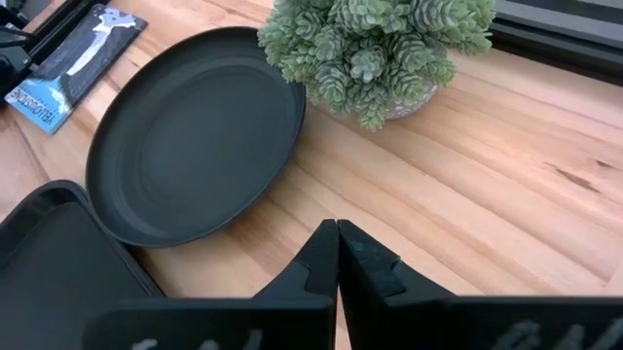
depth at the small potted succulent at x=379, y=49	0.193 metres
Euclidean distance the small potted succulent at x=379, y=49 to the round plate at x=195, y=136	0.227 metres
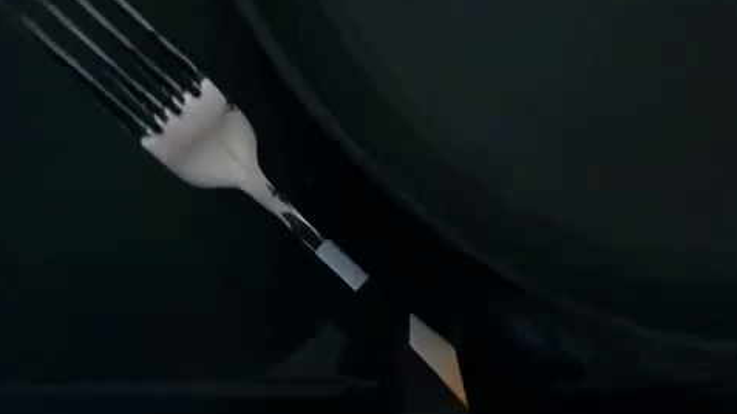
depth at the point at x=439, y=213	0.127 metres
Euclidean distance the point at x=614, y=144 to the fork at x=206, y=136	0.109 metres
